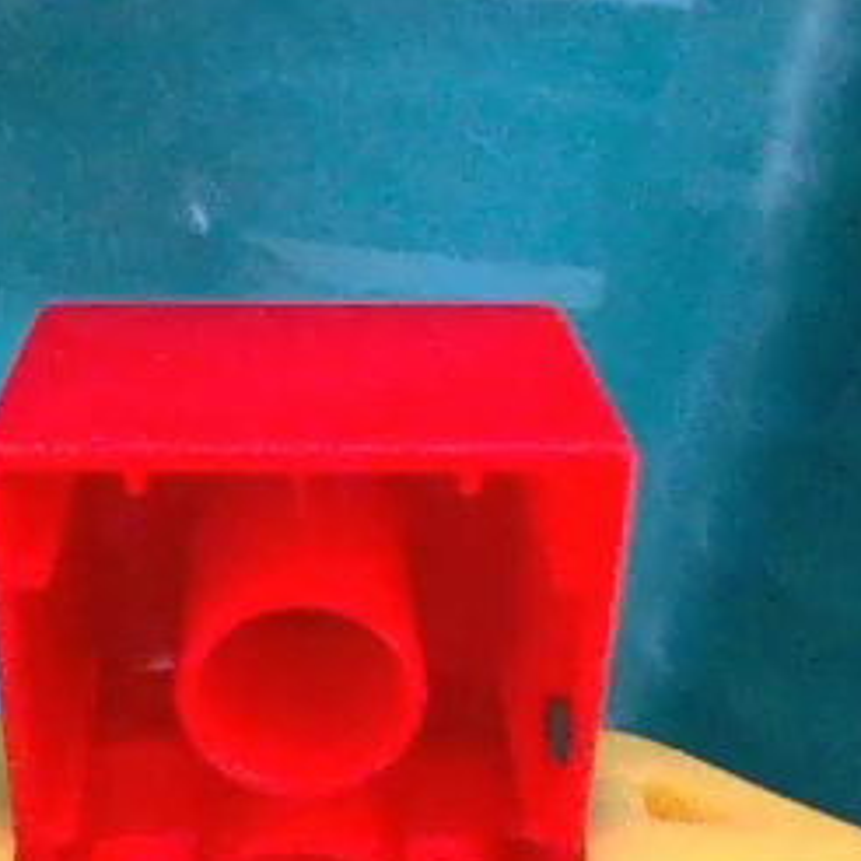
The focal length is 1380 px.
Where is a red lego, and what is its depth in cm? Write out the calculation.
Location: (302, 547)
Edges: (5, 721), (600, 721)
Span in pixels = 600 − 5 = 595 px
True span ≈ 2.9 cm
Depth = focal length × true span ÷ span in pixels = 1380 × 2.9 ÷ 595 = 6.7 cm
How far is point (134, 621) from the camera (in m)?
0.08
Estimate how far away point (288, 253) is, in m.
0.15
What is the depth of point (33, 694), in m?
0.07
